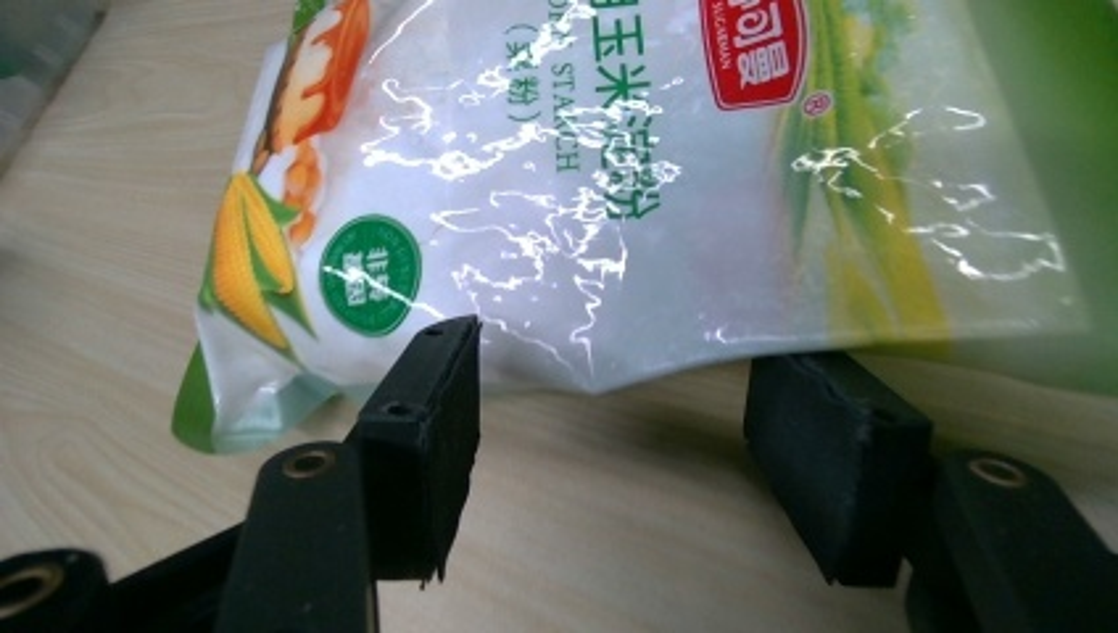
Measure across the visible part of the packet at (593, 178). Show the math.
True size ≈ 15.9 cm
Endpoints: (215, 233), (1006, 118)
Size in the image = sqrt((1006 - 215)^2 + (233 - 118)^2) = 799 px
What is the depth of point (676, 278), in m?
0.10
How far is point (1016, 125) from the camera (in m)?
0.09
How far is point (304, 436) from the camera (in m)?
0.17
